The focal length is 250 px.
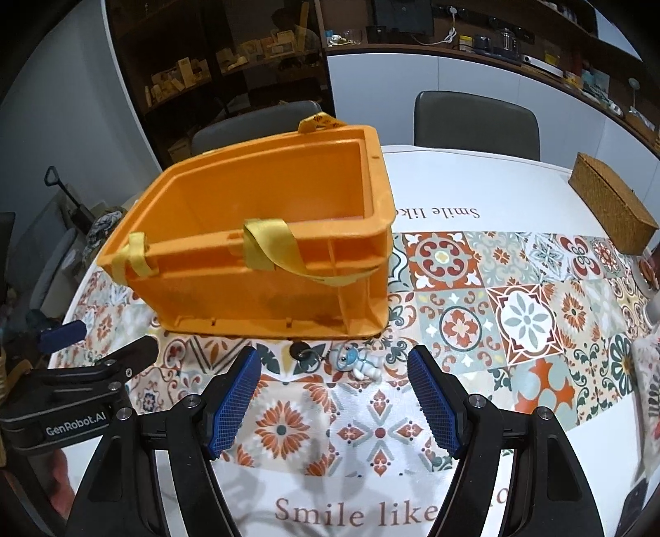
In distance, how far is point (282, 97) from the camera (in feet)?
3.220

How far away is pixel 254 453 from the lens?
19.7cm

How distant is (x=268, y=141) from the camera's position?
0.860 ft

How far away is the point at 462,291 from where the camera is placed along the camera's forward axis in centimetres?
27.2

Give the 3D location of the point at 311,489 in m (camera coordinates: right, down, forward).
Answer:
(-0.020, 0.182, 0.172)

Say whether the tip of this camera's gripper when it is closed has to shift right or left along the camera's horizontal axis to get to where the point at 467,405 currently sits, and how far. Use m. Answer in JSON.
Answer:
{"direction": "right", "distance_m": 0.046}

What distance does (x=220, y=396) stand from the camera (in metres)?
0.079

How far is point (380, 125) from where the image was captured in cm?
79.9

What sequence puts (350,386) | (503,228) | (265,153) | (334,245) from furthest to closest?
(503,228) → (265,153) → (350,386) → (334,245)

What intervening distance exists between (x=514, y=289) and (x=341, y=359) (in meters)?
0.232

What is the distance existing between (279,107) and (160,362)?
0.610 metres

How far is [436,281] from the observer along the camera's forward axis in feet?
0.939

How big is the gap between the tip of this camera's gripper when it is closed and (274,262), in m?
0.061

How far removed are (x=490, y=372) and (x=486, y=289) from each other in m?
0.105

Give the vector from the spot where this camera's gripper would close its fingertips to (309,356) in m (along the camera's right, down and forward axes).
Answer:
(-0.026, 0.036, 0.123)

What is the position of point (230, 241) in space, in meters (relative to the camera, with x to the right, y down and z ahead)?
(-0.066, -0.028, 0.152)

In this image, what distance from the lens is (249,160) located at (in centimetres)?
27.6

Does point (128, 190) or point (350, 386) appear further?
point (128, 190)

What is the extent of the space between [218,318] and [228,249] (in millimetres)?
148

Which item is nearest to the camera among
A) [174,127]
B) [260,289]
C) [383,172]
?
[383,172]

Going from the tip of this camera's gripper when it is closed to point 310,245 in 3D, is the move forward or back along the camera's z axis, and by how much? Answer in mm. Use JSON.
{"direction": "forward", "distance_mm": 21}

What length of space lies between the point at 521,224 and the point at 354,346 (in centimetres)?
34.0

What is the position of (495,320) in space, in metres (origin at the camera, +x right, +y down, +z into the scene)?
(0.182, 0.041, 0.244)

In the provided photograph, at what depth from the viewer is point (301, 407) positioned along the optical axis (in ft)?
0.728

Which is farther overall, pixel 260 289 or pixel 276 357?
pixel 276 357

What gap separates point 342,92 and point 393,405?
0.912 metres
